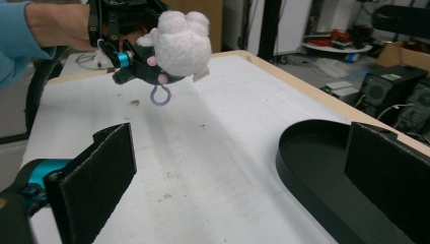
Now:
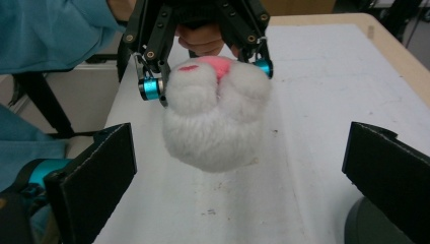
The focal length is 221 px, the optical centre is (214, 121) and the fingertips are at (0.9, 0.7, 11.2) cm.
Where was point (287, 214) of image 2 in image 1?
[232, 175]
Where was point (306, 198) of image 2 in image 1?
[243, 160]
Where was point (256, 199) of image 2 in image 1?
[204, 174]
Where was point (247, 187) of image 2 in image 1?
[194, 168]
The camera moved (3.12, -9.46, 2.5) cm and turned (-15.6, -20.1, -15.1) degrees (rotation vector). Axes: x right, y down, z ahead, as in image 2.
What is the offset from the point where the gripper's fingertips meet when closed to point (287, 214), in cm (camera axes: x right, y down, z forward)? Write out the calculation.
In image 1: (232, 175)
Lens distortion: small
Without the rotation = (232, 175) rotated by (15.6, 20.1, 15.1) degrees = (305, 129)
Shift in y = 129 - 214 = -85 px
Pixels from centre = 129 - 121 = 8 px
Depth = (focal length · move down - pixels from centre · move ahead) / shift = (221 · (-9.46) - 8 · 2.5) / (-85) = (-2090.66 - 20) / (-85) = -2110.66 / (-85) = 24.8 cm
Right of the camera = (x - centre x) · depth / focal length = (287 - 214) · 24.8 / 221 = 8.2 cm
Down from the camera = (y - centre y) · depth / focal length = (214 - 121) · 24.8 / 221 = 10.4 cm
Offset = (right, down, depth) - fingertips = (8.2, 10.4, 24.8) - (0.9, 0.7, 11.2) = (7.3, 9.7, 13.6) cm
Is that point where the fingertips would close? no
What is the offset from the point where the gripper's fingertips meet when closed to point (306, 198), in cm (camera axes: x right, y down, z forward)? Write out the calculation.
In image 1: (243, 160)
Lens distortion: small
Without the rotation = (243, 160) rotated by (15.6, 20.1, 15.1) degrees = (323, 118)
Shift in y = 118 - 198 = -80 px
Pixels from centre = 118 - 121 = -3 px
Depth = (focal length · move down - pixels from centre · move ahead) / shift = (221 · (-9.46) - (-3) · 2.5) / (-80) = (-2090.66 - (-7.5)) / (-80) = -2083.16 / (-80) = 26.0 cm
Right of the camera = (x - centre x) · depth / focal length = (306 - 214) · 26.0 / 221 = 10.8 cm
Down from the camera = (y - centre y) · depth / focal length = (198 - 121) · 26.0 / 221 = 9.1 cm
Offset = (right, down, depth) - fingertips = (10.8, 9.1, 26.0) - (0.9, 0.7, 11.2) = (9.9, 8.4, 14.8) cm
Is that point where the fingertips would close? no
